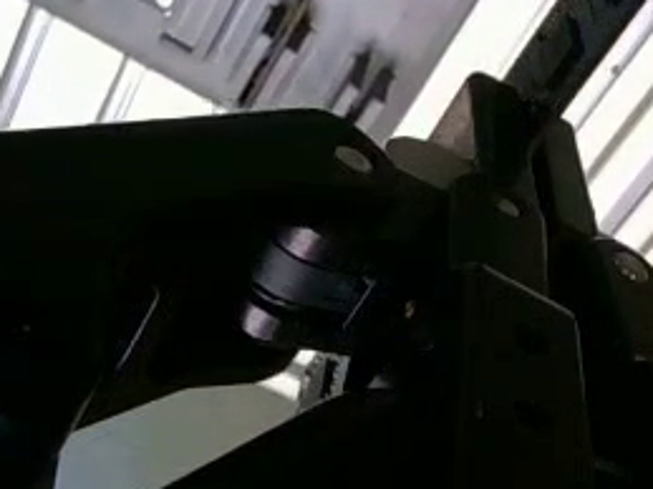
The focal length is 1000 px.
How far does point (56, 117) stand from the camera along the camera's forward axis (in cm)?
41.9

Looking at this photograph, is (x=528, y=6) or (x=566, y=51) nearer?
(x=566, y=51)

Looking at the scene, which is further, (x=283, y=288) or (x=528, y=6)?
(x=528, y=6)

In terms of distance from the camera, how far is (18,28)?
1.300 feet

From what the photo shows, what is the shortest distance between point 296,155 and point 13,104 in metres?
0.336

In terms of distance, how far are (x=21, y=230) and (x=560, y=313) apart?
0.163 feet

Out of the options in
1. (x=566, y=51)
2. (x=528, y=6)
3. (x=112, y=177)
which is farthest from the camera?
(x=528, y=6)

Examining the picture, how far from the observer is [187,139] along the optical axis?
102mm

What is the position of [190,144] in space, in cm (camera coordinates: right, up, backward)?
(-1.3, 1.0, -10.2)

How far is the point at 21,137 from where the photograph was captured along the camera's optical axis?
93 mm

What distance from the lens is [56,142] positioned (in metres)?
0.095

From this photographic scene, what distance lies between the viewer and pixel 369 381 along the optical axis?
0.363 ft

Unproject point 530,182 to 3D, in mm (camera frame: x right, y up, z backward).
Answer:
(28, 8, -133)

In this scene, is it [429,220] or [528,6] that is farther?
[528,6]

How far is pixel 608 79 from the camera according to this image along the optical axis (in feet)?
1.192

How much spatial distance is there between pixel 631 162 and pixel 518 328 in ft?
1.013

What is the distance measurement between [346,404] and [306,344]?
0.019 m

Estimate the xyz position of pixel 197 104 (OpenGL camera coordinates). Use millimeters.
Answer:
(-49, 55, -400)

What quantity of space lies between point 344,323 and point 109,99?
31.7 cm

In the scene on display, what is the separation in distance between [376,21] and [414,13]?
0.046 ft

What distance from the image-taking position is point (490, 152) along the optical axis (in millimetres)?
134

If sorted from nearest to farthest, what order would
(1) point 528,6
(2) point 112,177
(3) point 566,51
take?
(2) point 112,177
(3) point 566,51
(1) point 528,6

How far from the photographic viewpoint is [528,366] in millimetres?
87
